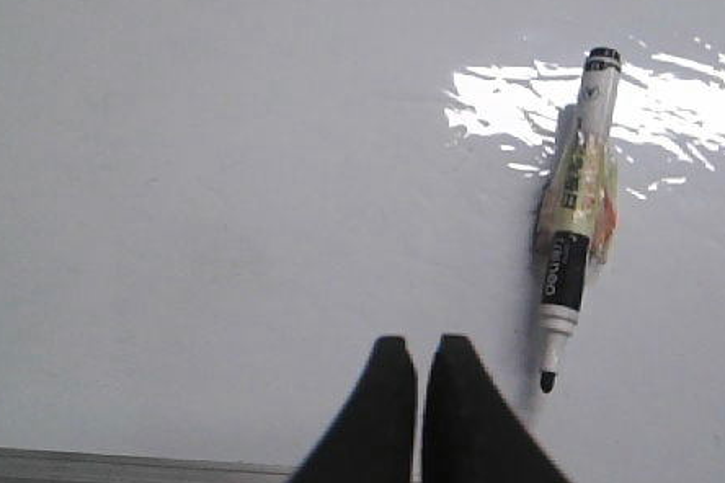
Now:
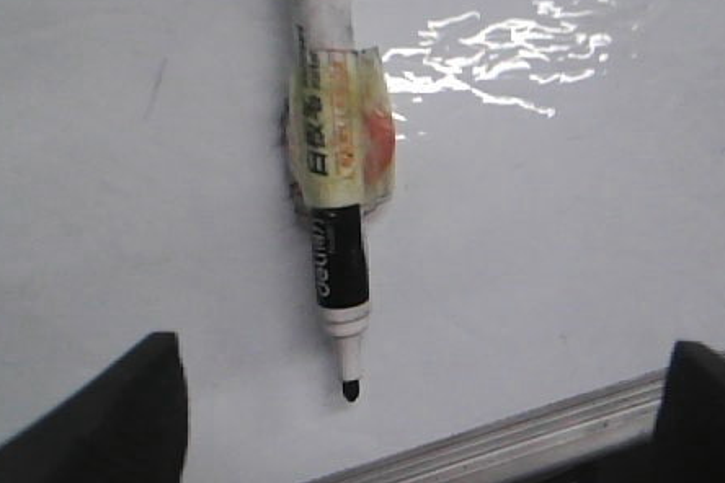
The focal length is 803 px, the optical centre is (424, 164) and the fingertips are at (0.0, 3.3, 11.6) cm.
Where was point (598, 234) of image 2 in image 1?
out of view
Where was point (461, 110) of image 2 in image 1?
[665, 230]
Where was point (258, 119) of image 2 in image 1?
[524, 192]
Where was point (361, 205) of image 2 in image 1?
[589, 241]
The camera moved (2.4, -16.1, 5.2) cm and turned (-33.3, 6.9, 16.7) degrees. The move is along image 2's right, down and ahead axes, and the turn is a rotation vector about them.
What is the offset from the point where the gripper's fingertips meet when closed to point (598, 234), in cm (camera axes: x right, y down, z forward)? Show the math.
In image 1: out of view, so can't triangulate
Estimated depth: about 24.6 cm
Right of the camera = (x - centre x) * depth / focal length = (598 - 424) * 24.6 / 803 = 5.3 cm
Down from the camera = (y - centre y) * depth / focal length = (234 - 164) * 24.6 / 803 = 2.1 cm
From the fingertips = (right, down, depth) - fingertips = (5.3, 2.1, 24.6) - (0.0, 3.3, 11.6) = (5.3, -1.2, 13.0) cm
Between the fingers? no
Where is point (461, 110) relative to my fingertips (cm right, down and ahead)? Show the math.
In image 1: (665, 230)
Lens distortion: small
With the camera's turn undone = (665, 230) rotated by (33.3, -6.9, -16.7) degrees = (525, -334)
Shift in y = -334 - 110 = -444 px
Pixels from centre = -334 - 164 = -498 px
Depth = (focal length * move down - pixels from centre * move ahead) / shift = (803 * (-16.1) - (-498) * 5.2) / (-444) = (-12928.3 - (-2589.6)) / (-444) = -10338.7 / (-444) = 23.3 cm
Right of the camera = (x - centre x) * depth / focal length = (461 - 424) * 23.3 / 803 = 1.1 cm
Down from the camera = (y - centre y) * depth / focal length = (110 - 164) * 23.3 / 803 = -1.6 cm
From the fingertips = (right, down, depth) - fingertips = (1.1, -1.6, 23.3) - (0.0, 3.3, 11.6) = (1.1, -4.9, 11.7) cm
Between the fingers? no
